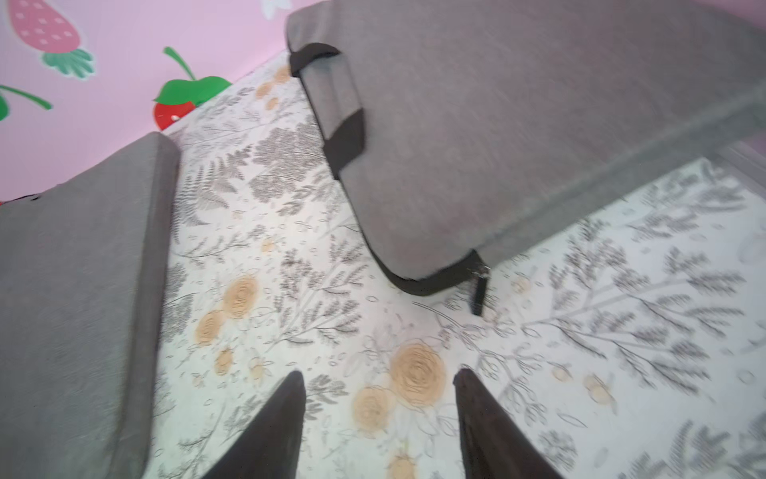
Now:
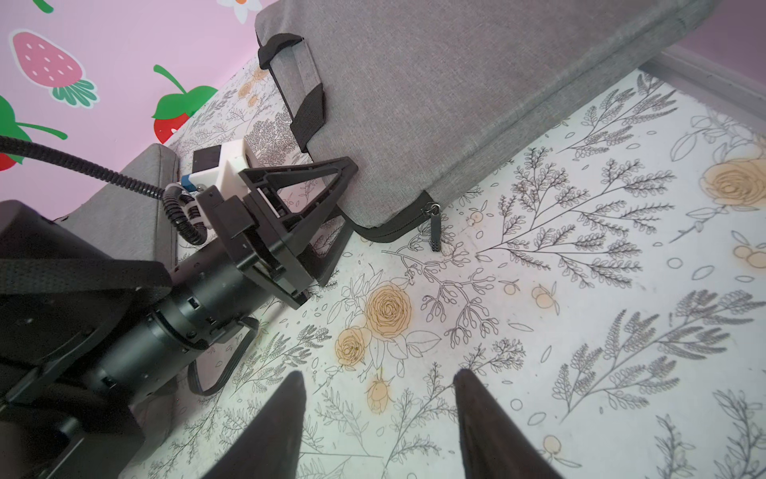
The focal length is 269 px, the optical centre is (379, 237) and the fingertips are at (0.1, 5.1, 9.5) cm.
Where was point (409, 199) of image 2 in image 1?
[456, 256]
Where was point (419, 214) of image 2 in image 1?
[463, 272]
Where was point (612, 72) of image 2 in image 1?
[682, 157]
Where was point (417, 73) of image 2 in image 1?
[472, 118]
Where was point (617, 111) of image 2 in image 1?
[680, 196]
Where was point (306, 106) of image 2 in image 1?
[344, 130]
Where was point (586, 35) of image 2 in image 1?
[660, 115]
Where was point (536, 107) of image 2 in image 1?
[602, 180]
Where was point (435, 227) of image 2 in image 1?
[480, 289]
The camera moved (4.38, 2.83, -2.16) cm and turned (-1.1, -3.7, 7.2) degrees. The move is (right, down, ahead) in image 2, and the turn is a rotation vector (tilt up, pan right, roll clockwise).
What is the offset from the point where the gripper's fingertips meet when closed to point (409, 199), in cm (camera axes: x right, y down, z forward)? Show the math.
Match in image 1: (456, 256)
Lens distortion: small
With the camera's turn undone = (456, 256) rotated by (1.1, 3.7, -7.2) degrees = (477, 240)
Disparity in x = 477 − 409 = 68 px
Pixels from centre = 477 − 379 = 98 px
Depth = (focal length × move right − pixels from centre × move ahead) / disparity = (269 × 4.38 − 98 × (-2.16)) / 68 = (1178.22 − (-211.68)) / 68 = 1389.9 / 68 = 20.4 cm
Right of the camera ≈ 2.3 cm
Down from the camera ≈ -2.7 cm
Offset = (right, down, depth) − fingertips = (2.3, -2.7, 20.4) − (0.1, 5.1, 9.5) = (2.2, -7.8, 10.9) cm
Between the fingers? no
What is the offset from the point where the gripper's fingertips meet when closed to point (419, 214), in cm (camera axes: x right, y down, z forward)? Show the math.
Match in image 1: (463, 272)
Lens distortion: small
With the camera's turn undone = (463, 272) rotated by (1.1, 3.7, -7.2) degrees = (486, 255)
Disparity in x = 486 − 419 = 67 px
Pixels from centre = 486 − 379 = 107 px
Depth = (focal length × move right − pixels from centre × move ahead) / disparity = (269 × 4.38 − 107 × (-2.16)) / 67 = (1178.22 − (-231.12)) / 67 = 1409.34 / 67 = 21.0 cm
Right of the camera = (x − centre x) × depth / focal length = (419 − 379) × 21.0 / 269 = 3.1 cm
Down from the camera = (y − centre y) × depth / focal length = (214 − 237) × 21.0 / 269 = -1.8 cm
Offset = (right, down, depth) − fingertips = (3.1, -1.8, 21.0) − (0.1, 5.1, 9.5) = (3.0, -6.9, 11.5) cm
Between the fingers? no
